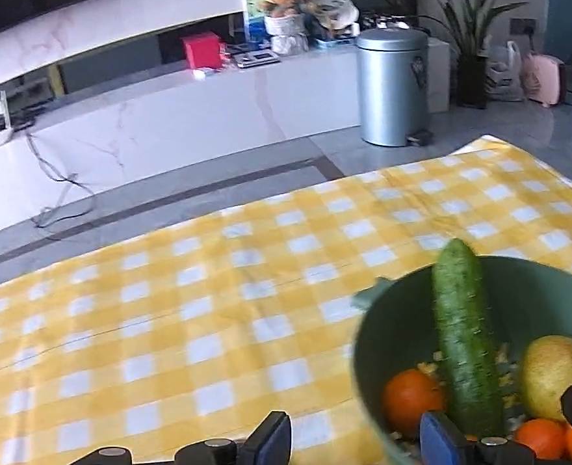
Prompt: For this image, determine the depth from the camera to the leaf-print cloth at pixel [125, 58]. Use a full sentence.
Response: I'd need a view that shows the leaf-print cloth, and this one doesn't.

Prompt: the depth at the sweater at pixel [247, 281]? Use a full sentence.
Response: I'd need a view that shows the sweater, and this one doesn't.

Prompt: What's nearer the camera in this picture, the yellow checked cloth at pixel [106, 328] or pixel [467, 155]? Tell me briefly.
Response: The yellow checked cloth at pixel [106, 328] sits closer.

